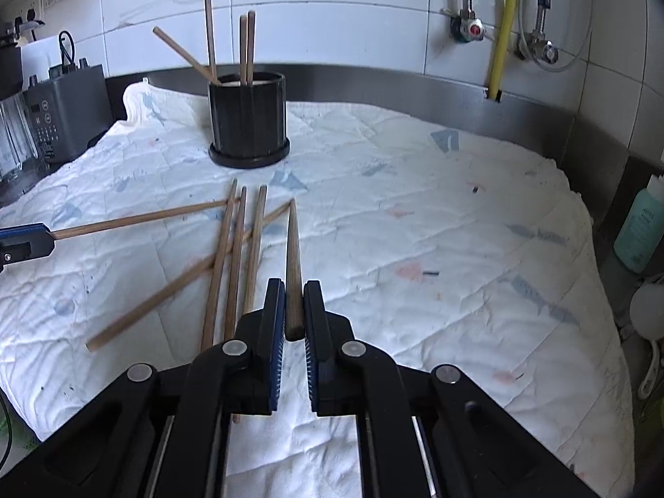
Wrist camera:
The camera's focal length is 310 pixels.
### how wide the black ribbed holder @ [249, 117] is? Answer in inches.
The black ribbed holder @ [249, 117]: about 3.8 in.

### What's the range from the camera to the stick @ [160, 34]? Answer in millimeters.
Its depth is about 272 mm.

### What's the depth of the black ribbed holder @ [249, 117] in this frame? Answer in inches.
Somewhere near 14.3 in.

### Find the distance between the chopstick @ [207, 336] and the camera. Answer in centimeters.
Somewhere near 18.6 cm.

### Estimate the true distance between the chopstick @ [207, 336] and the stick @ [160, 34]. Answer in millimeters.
The distance is about 298 mm.

